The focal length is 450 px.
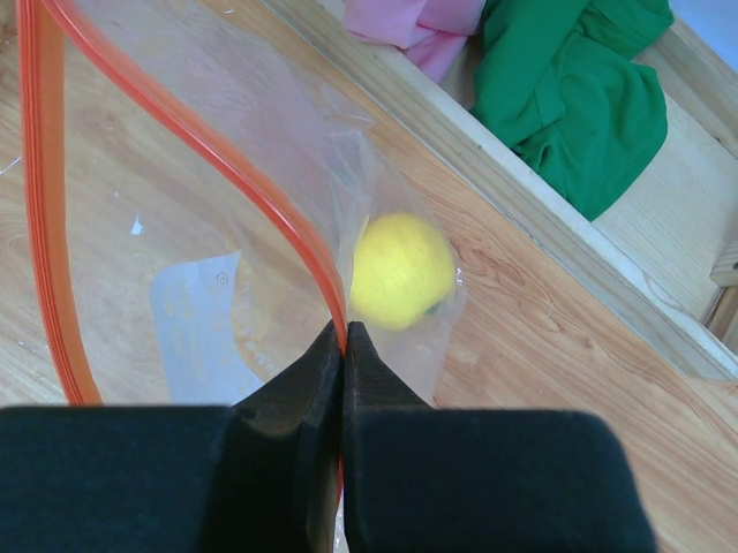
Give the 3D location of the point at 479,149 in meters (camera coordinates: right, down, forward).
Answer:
(0.087, -0.095, 0.341)

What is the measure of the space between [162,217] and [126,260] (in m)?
0.040

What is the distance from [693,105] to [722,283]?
0.177m

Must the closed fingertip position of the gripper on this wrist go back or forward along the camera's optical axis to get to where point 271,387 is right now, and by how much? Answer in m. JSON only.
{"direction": "back", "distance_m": 0.061}

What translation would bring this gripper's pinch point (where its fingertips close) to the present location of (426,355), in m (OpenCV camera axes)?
(0.055, 0.046, 0.213)

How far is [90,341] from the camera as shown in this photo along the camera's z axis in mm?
311

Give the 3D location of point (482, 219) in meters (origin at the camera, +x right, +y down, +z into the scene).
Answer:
(0.101, -0.047, 0.389)

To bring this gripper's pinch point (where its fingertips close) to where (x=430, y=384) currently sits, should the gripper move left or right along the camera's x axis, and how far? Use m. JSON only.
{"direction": "right", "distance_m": 0.059}

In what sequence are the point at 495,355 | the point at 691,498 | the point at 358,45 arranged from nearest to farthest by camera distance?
the point at 358,45 → the point at 495,355 → the point at 691,498

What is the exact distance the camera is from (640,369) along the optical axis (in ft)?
1.330

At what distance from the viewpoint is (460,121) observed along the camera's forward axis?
1.098 ft

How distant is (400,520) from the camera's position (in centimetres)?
2.9

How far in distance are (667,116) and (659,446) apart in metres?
0.316

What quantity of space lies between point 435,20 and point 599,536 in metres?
0.387

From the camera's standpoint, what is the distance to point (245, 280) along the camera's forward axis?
13.33 inches

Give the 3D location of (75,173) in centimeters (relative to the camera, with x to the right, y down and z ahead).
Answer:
(-21.0, -7.3, 32.2)

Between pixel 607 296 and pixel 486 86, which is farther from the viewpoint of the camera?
pixel 607 296

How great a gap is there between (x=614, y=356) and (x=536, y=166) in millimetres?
190

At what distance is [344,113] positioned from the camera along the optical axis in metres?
0.374

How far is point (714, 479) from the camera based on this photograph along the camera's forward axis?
0.409 metres

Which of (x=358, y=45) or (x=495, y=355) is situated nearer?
(x=358, y=45)

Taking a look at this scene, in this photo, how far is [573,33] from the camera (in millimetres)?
393

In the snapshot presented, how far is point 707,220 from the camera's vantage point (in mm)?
436

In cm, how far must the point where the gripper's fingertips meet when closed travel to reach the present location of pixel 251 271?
20.9

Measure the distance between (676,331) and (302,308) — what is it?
30.6 centimetres

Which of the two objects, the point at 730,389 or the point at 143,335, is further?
the point at 730,389

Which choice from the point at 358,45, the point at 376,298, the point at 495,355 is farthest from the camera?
the point at 495,355
